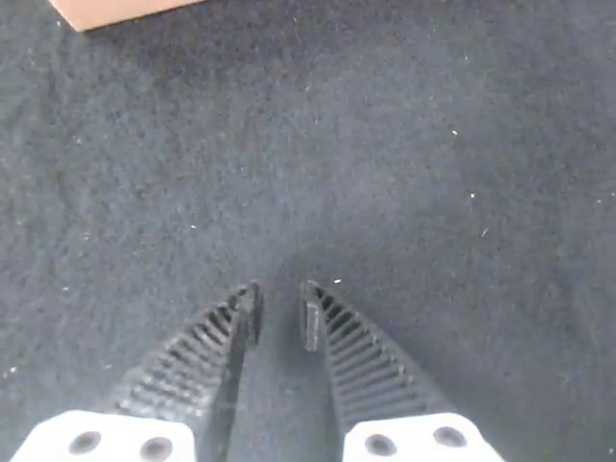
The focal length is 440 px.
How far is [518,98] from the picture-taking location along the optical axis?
0.150 m

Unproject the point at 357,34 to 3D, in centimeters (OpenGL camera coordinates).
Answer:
(1.9, 6.7, -15.3)

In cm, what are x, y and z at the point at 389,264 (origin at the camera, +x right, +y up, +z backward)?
(2.9, -1.2, -14.4)

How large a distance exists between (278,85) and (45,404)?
0.412 ft

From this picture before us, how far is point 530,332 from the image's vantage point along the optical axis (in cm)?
14.2

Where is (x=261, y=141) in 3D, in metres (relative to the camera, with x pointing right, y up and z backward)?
(-0.014, 0.029, -0.148)

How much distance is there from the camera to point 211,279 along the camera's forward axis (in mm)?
140

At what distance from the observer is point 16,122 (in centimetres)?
14.7

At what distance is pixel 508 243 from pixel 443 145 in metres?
0.039

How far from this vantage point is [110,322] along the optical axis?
5.45 inches

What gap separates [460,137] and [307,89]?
0.055 metres

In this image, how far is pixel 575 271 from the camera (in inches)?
5.66

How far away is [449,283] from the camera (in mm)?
144

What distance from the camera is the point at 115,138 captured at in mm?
148

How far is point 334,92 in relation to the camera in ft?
0.494

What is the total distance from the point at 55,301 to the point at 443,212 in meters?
0.130

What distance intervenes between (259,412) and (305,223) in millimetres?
62

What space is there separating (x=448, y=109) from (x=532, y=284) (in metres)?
0.065
